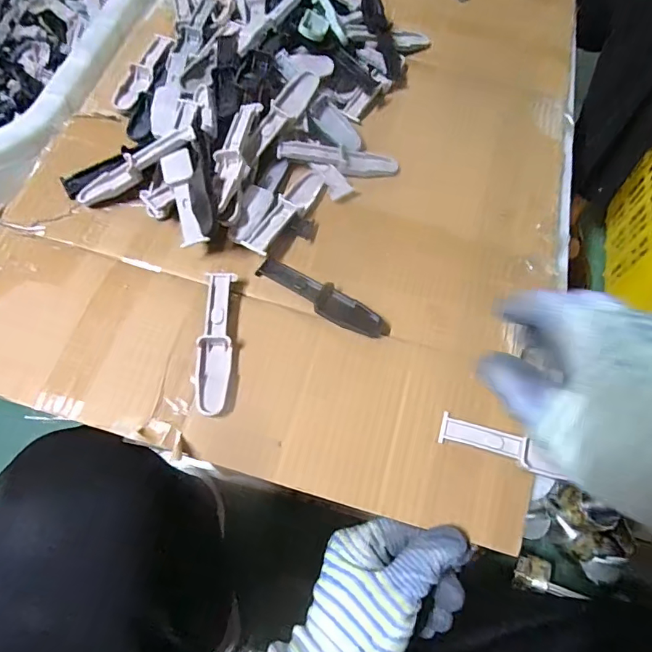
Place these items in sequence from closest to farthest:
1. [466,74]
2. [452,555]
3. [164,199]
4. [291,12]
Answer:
1. [452,555]
2. [164,199]
3. [291,12]
4. [466,74]

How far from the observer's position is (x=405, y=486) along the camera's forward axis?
0.995 ft

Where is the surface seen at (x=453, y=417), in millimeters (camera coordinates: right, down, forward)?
(86, 62, 318)

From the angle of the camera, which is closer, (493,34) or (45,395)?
(45,395)

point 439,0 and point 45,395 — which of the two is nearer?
point 45,395

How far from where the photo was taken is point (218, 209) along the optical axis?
336 millimetres

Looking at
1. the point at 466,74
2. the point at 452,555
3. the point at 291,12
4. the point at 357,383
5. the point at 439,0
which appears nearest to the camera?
the point at 452,555

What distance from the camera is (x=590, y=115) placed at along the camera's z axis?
715mm

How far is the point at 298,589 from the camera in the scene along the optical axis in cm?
31.4

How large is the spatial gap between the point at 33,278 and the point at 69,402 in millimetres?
102

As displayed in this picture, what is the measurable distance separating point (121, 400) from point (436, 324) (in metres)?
0.229

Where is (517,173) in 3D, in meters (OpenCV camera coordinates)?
(0.174, -0.138, 0.425)

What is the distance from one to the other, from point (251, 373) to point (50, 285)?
163 mm

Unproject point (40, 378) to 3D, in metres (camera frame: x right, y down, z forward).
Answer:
(-0.190, 0.035, 0.313)

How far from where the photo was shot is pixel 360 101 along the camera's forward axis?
44.3 centimetres

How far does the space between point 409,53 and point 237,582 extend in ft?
1.666

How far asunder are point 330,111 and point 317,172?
0.062 meters

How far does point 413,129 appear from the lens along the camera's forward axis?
0.446 m

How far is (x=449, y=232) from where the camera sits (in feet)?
1.291

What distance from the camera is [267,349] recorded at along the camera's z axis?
0.330m

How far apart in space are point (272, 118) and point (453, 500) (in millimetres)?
322

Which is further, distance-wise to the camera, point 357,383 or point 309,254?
point 309,254

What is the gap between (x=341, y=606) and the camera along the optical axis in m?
0.273
